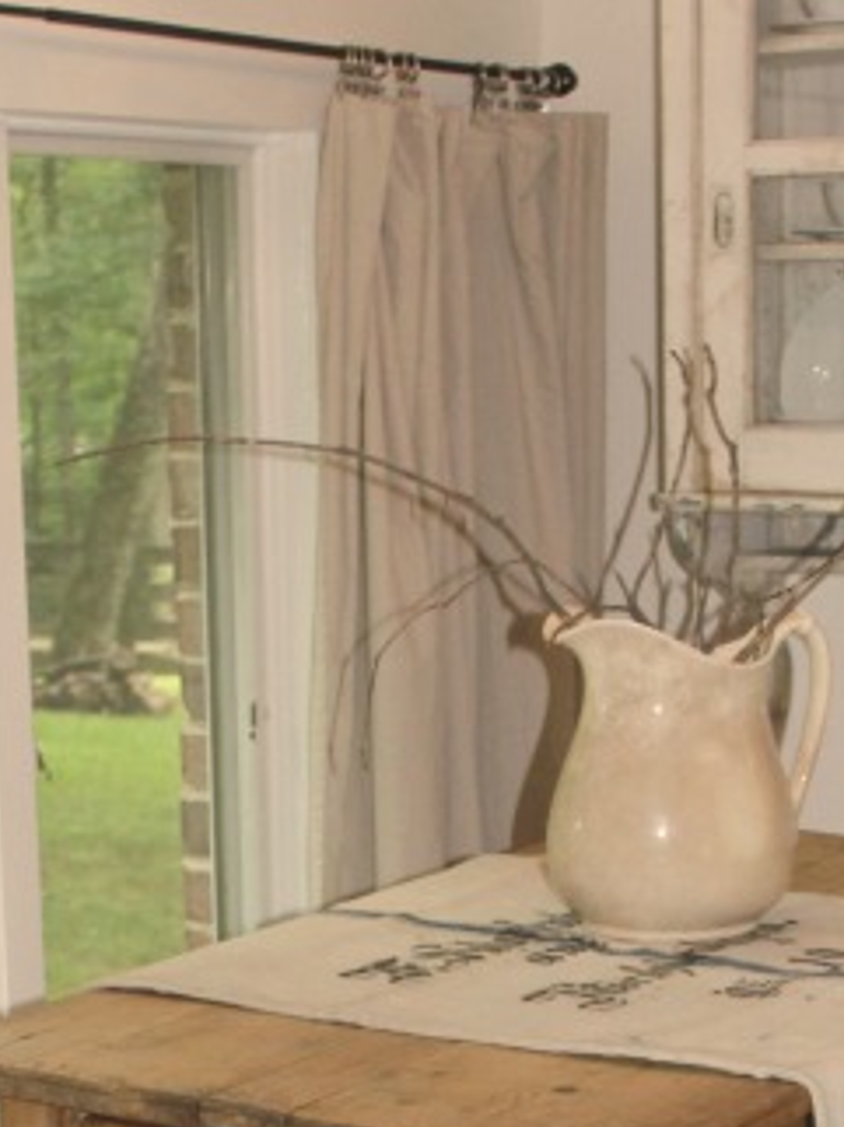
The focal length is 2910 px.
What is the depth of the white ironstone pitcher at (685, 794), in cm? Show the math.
Endpoints: (634, 620), (637, 941)
Real span ≈ 29.9 cm
Span in the image = √((637 - 634)² + (941 - 620)²) = 321 px
Distance from the camera = focal length · real span / span in the image = 2910 · 29.9 / 321 = 271.1 cm
